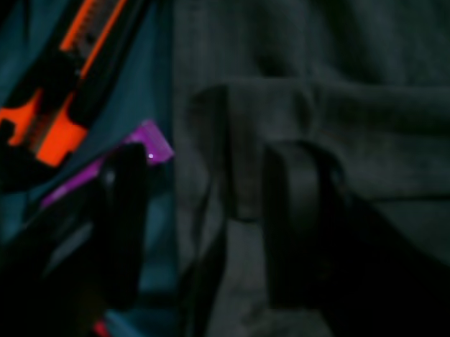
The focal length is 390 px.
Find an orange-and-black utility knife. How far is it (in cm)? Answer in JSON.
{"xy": [49, 112], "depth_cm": 18.9}
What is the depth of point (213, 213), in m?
0.199
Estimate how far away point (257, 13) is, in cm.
19.5
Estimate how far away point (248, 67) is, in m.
0.197
